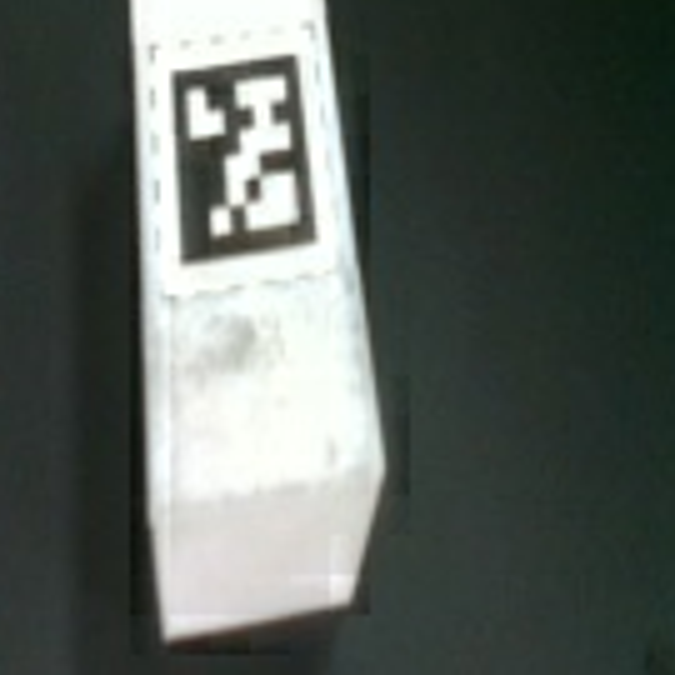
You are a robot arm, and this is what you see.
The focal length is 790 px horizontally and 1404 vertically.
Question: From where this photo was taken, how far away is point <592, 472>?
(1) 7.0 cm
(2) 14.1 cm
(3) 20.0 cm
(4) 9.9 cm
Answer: (2)

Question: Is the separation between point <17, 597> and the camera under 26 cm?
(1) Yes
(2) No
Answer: (1)

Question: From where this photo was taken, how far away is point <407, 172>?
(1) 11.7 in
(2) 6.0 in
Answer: (2)

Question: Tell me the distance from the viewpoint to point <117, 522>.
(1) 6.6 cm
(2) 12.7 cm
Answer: (2)

